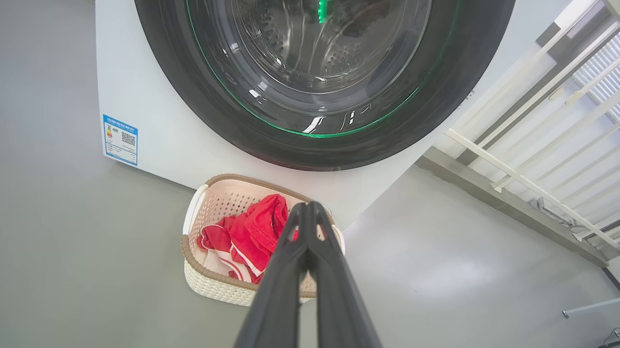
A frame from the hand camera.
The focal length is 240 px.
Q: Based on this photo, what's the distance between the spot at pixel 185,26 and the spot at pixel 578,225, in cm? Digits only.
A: 274.2
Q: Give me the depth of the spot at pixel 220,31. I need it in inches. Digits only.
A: 15.4
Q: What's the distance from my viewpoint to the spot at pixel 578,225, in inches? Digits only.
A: 69.1
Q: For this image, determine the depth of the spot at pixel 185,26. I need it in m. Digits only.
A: 0.358
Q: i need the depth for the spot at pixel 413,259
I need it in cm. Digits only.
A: 88.6
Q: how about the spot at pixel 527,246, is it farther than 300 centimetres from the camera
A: No.
